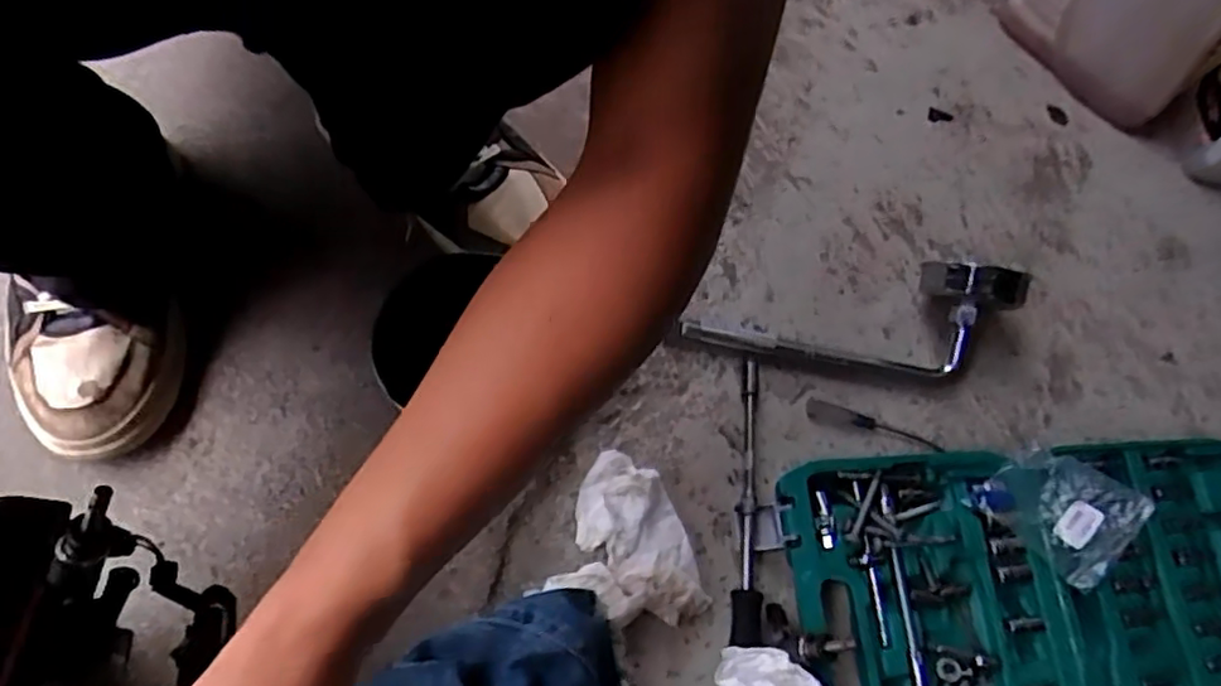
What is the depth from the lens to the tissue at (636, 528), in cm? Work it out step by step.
Edges: (576, 529), (710, 598)
Physical size parallel to the image plane ≈ 10.4 cm
Size in the image = √((710 - 576)² + (598 - 529)²) = 151 px
Focal length ≈ 730 px
Distance from the camera = focal length · physical size / size in the image = 730 · 10.4 / 151 = 50.3 cm
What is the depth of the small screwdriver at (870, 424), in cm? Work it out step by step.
Edges: (806, 407), (944, 451)
Physical size parallel to the image plane ≈ 11.2 cm
Size in the image = √((944 - 806)² + (451 - 407)²) = 145 px
Distance from the camera = focal length · physical size / size in the image = 730 · 11.2 / 145 = 56.4 cm
